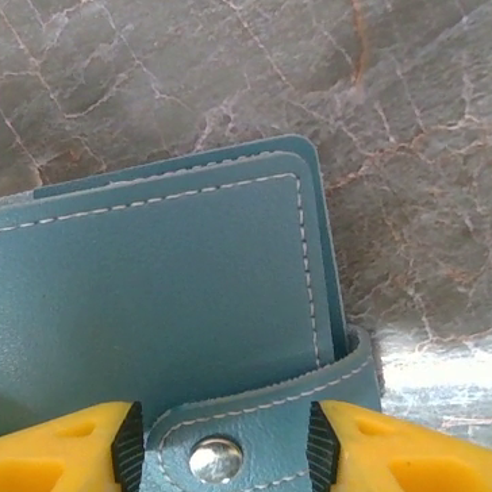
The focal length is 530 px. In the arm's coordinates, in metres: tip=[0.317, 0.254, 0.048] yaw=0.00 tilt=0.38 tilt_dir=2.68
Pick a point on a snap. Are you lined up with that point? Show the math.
Snap: at (215, 457)
Going straight down, the gripper lands at: (226, 421)
Offset right in the picture ≈ -0.001 m
Offset up in the picture ≈ -0.007 m
Picture right, in the arm's axes = (cos(yaw), sin(yaw)) = (cos(0.00), sin(0.00)) = (1.000, 0.000)
Picture up, in the arm's axes = (-sin(yaw), cos(yaw)) = (0.000, 1.000)
Move = offset right × picture right + offset up × picture up = -0.001 × (1.000, 0.000) + (-0.007) × (0.000, 1.000) = (-0.001, -0.007) m
Goal = tip + move = (0.317, 0.254) + (-0.001, -0.007) = (0.316, 0.247) m
Distance to move = √((-0.001)² + (-0.007)²) = 0.007 m
Lined up (within 0.02 m)? 0.007 < 0.02, so yes
